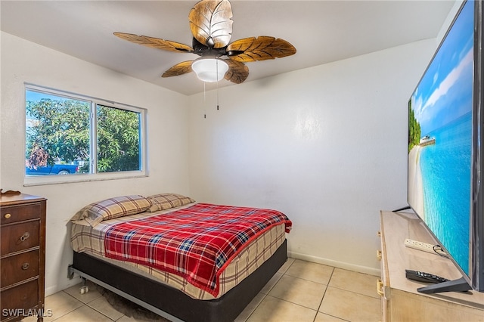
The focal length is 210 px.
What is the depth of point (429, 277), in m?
0.860
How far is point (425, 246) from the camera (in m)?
1.174
